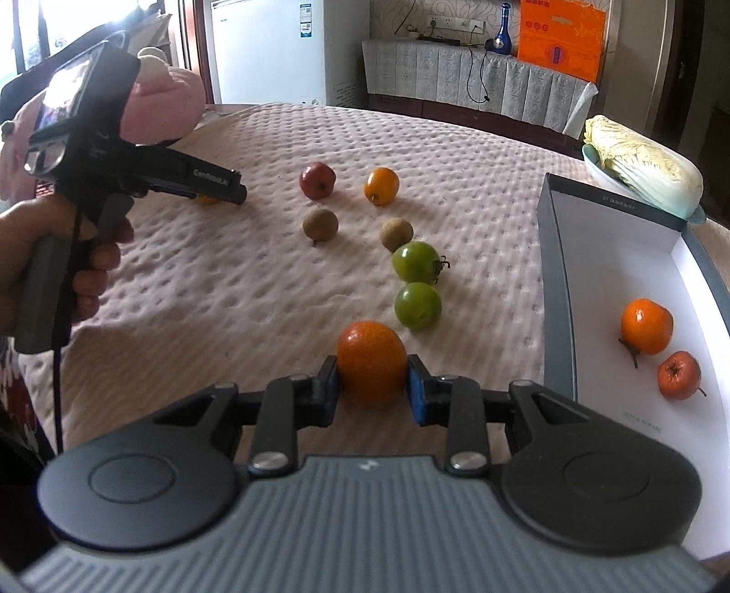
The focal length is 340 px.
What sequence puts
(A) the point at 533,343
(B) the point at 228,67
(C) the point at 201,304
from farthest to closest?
(B) the point at 228,67
(C) the point at 201,304
(A) the point at 533,343

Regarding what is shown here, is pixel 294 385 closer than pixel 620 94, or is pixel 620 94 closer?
pixel 294 385

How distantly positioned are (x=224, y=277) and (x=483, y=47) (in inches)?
79.92

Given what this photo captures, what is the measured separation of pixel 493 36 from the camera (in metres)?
1.510

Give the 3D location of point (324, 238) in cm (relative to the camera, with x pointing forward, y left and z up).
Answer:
(25.3, 3.4, 3.1)

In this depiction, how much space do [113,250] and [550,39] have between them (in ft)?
5.750

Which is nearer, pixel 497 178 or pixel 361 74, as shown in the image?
pixel 497 178

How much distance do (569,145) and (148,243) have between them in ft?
5.863

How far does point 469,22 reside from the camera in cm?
151.7

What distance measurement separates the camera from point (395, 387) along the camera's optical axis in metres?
0.124

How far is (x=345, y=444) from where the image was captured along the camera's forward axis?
145mm

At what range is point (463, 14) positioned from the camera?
4.929 feet

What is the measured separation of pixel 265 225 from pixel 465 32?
6.709ft

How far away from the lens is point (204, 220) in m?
0.280

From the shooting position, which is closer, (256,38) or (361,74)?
(256,38)

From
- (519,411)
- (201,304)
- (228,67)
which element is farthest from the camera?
(228,67)

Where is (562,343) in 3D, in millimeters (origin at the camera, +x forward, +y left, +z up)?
(148, -96, -32)

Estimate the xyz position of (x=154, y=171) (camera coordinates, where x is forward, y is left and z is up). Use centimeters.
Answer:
(16.5, 12.9, 6.5)

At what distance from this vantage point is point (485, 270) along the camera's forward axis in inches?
9.21

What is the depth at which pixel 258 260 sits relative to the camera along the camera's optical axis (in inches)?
9.43

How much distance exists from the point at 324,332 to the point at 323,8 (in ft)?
5.741

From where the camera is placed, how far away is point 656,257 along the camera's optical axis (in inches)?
9.67

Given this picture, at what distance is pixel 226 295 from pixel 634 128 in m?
2.233
